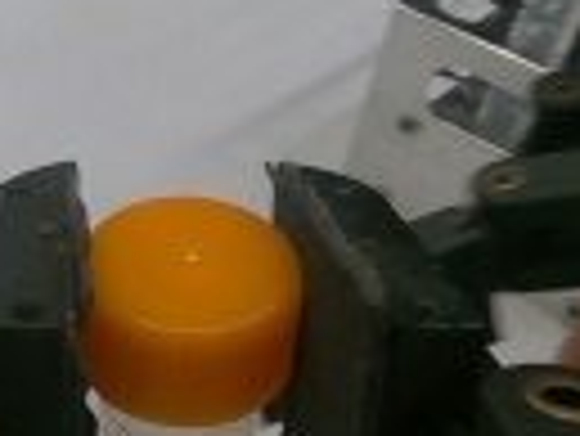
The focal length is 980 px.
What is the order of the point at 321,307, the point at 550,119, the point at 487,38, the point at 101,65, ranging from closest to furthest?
1. the point at 321,307
2. the point at 550,119
3. the point at 487,38
4. the point at 101,65

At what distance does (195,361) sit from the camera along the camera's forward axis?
0.299ft

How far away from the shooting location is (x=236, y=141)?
0.365 m

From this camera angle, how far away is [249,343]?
93 millimetres

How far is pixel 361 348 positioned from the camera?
8.2cm

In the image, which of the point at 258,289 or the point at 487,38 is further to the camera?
the point at 487,38

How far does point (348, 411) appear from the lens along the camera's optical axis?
3.32 inches

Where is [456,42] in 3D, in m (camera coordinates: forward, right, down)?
(0.307, 0.047, -0.052)

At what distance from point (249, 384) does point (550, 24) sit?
22.8cm

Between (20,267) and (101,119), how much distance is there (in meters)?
0.283

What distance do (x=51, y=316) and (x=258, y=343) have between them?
25mm

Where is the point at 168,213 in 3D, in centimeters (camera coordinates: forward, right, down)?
(10.5, -1.3, 0.0)

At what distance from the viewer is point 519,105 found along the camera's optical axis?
1.004 ft

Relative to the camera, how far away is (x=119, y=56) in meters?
0.394

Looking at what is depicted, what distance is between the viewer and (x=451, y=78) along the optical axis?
31.3 centimetres

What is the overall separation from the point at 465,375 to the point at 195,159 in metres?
0.278

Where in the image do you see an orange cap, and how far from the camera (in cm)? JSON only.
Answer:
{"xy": [191, 316], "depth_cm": 9.2}
